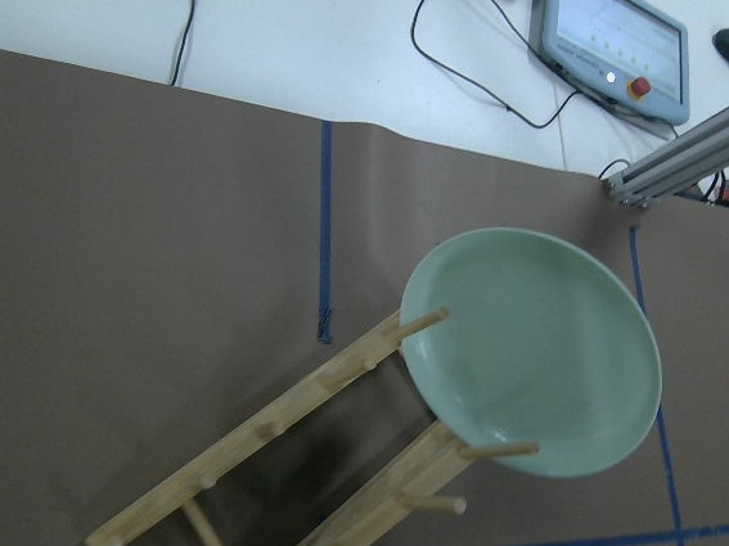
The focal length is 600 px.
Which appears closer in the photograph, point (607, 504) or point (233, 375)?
point (233, 375)

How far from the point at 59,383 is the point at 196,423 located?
101 millimetres

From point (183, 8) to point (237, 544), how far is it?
1.852 feet

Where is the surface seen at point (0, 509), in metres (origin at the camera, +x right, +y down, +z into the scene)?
(-0.241, 0.157, 0.402)

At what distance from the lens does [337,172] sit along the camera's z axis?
58.5cm

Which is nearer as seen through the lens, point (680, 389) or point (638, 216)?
point (680, 389)

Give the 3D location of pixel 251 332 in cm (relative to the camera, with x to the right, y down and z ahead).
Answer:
(-9.5, 5.0, 50.5)

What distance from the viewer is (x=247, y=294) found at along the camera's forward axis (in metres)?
0.514

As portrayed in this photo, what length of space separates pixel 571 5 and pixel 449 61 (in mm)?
262

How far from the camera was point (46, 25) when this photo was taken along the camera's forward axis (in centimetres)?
59.6

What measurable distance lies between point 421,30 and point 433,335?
1.731 feet

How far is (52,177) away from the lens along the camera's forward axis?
18.82 inches

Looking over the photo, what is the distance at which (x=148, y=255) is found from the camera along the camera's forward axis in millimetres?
490

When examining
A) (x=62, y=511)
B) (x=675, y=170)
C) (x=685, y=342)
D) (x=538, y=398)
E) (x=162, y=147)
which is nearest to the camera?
(x=62, y=511)

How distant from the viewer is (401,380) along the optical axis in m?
0.544

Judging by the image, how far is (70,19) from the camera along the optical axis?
0.613 meters

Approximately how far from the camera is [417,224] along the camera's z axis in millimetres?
607

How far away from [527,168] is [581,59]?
0.328 m

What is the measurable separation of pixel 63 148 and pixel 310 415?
296 mm

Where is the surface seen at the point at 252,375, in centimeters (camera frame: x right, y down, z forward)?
(-9.2, 8.4, 49.5)

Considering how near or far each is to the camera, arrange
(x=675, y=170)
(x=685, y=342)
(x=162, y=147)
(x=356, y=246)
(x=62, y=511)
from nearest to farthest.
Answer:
(x=62, y=511) → (x=162, y=147) → (x=356, y=246) → (x=675, y=170) → (x=685, y=342)

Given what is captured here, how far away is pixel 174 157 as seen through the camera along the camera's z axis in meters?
0.524

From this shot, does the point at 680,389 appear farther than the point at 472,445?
Yes
